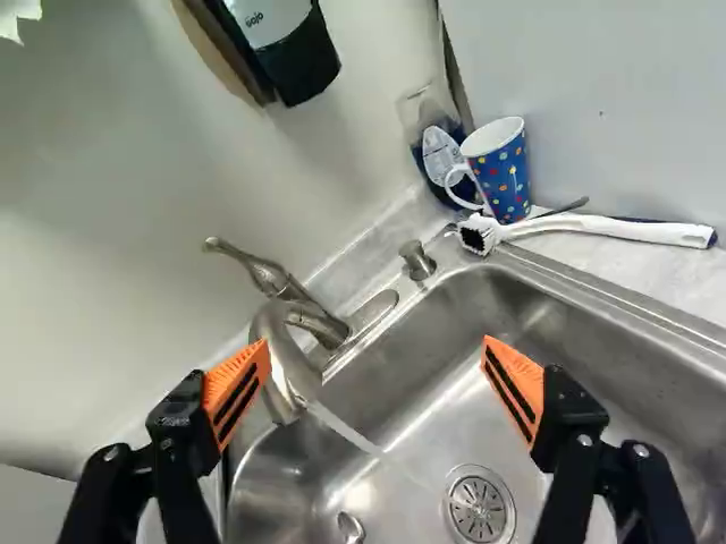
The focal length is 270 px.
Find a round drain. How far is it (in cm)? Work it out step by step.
Position in the image: (479, 507)
Edges: (445, 503), (514, 503)
Apparent size = 514 - 445 = 69 px
Actual size ≈ 10.4 cm
Depth = focal length * actual size / apparent size = 270 * 10.4 / 69 = 40.7 cm
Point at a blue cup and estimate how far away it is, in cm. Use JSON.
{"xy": [499, 171], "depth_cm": 38.6}
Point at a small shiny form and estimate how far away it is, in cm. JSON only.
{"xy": [351, 528], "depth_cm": 45.4}
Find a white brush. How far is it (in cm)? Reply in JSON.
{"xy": [613, 230], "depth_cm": 33.8}
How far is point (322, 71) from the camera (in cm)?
31.1
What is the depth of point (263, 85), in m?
0.314
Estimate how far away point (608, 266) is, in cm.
32.7
